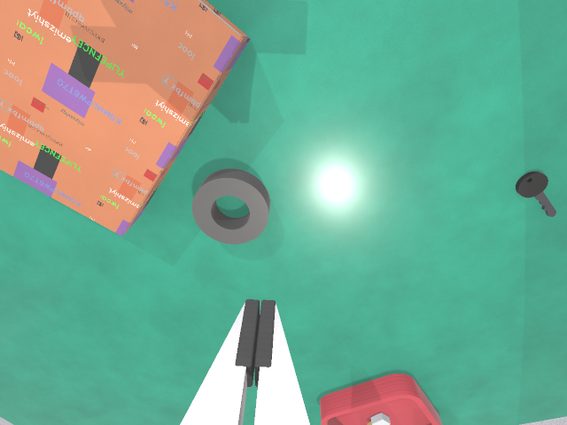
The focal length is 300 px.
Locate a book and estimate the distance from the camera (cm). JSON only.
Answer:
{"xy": [106, 96], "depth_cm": 18.9}

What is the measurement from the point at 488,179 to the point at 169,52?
25.2 centimetres

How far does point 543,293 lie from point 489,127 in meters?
0.20

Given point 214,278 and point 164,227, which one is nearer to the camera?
point 164,227

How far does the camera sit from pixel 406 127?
0.23m

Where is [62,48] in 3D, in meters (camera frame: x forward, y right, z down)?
(0.176, -0.129, -0.096)

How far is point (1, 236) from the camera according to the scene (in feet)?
0.95

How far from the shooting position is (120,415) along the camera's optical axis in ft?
1.48

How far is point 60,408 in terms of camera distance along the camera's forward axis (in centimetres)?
44.5

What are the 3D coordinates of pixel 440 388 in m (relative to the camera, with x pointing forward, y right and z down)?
(0.390, 0.203, 0.227)

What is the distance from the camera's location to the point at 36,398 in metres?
0.43

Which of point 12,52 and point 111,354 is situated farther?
point 111,354

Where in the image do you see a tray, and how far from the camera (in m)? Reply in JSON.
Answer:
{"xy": [377, 395], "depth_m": 0.368}

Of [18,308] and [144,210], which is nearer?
[144,210]

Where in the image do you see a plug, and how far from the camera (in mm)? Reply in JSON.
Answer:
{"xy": [379, 420], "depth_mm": 411}

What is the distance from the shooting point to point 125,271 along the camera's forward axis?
0.31 metres

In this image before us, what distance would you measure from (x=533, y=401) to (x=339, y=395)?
257 mm

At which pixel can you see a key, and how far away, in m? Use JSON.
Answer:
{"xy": [535, 189], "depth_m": 0.244}

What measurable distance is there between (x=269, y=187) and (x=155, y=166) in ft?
0.29

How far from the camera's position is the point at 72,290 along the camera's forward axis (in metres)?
0.32

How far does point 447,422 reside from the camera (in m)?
0.43
